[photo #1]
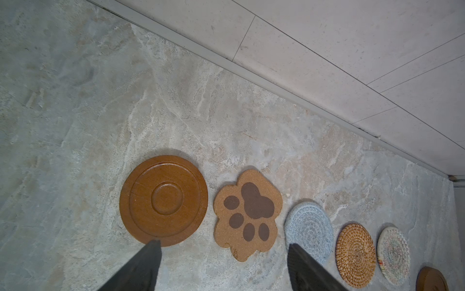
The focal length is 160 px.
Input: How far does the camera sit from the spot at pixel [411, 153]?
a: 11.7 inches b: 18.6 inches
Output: b
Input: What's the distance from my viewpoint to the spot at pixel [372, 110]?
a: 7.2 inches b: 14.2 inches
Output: b
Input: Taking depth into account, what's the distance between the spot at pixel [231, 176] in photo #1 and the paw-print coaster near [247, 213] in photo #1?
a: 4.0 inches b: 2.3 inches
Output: b
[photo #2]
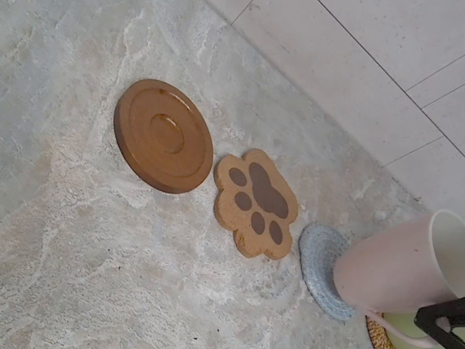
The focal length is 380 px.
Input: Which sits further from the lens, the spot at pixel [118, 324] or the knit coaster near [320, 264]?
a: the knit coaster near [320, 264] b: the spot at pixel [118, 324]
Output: a
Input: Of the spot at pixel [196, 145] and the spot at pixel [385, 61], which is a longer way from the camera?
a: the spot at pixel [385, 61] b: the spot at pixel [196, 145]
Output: a
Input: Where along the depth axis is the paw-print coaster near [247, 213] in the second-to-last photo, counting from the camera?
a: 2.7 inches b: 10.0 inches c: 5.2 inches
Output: b
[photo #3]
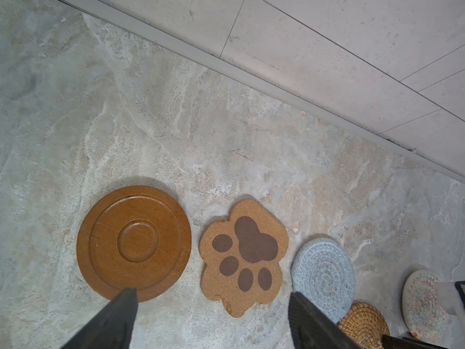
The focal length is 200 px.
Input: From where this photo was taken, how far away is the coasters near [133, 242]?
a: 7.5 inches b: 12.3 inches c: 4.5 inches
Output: a
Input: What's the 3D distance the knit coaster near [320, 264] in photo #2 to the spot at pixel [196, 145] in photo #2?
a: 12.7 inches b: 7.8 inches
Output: b
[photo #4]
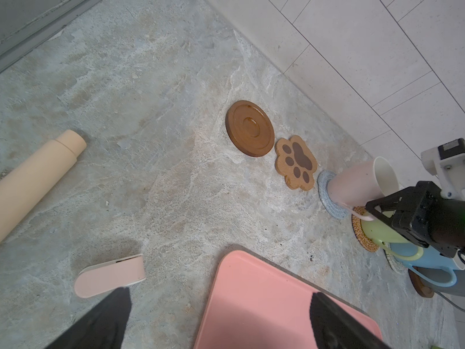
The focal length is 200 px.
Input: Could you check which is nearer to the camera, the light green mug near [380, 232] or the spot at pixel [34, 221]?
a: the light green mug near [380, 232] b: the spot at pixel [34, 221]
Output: b
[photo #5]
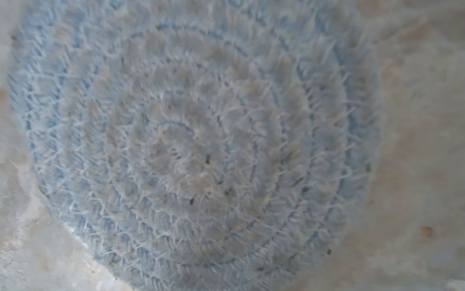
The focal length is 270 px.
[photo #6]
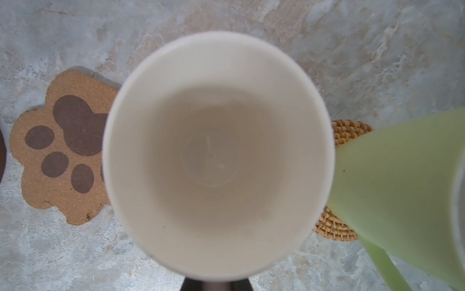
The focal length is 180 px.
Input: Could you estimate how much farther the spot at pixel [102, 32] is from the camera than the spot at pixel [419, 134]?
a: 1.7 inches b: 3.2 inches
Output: b
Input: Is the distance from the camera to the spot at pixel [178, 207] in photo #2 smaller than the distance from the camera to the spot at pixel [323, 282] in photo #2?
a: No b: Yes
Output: b
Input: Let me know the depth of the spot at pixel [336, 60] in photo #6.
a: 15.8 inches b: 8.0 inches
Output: b
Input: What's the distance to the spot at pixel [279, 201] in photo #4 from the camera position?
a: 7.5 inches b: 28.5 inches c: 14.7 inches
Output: c
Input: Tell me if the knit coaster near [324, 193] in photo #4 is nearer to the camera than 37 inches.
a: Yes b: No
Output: a
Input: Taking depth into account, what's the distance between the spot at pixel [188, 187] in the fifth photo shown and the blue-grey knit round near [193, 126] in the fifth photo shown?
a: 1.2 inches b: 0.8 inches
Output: b
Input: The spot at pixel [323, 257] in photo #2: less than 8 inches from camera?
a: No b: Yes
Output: a
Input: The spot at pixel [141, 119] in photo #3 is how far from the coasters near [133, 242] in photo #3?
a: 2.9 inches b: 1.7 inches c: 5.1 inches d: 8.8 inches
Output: c
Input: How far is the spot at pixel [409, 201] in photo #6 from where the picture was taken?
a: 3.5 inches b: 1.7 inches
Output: a
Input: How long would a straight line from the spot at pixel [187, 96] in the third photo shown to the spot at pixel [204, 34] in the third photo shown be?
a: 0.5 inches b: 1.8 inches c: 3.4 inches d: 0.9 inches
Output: c
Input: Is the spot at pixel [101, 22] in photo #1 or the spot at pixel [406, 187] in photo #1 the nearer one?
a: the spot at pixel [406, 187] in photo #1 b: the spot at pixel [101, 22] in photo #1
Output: b
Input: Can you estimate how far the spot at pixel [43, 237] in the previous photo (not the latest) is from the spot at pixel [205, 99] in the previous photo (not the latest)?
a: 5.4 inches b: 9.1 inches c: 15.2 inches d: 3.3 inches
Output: d
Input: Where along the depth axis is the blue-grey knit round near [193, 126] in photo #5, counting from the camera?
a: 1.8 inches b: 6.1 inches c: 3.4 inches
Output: c
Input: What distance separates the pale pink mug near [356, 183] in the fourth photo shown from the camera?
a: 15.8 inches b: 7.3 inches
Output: a
